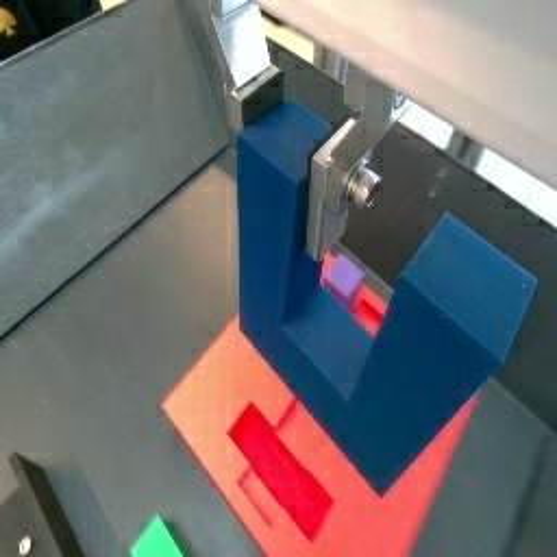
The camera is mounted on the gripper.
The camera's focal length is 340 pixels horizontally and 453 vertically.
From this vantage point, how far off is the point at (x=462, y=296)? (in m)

0.096

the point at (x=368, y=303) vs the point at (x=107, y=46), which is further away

point at (x=107, y=46)

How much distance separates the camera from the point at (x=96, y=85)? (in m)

0.479

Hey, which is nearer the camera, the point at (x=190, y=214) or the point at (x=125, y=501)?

point at (x=125, y=501)

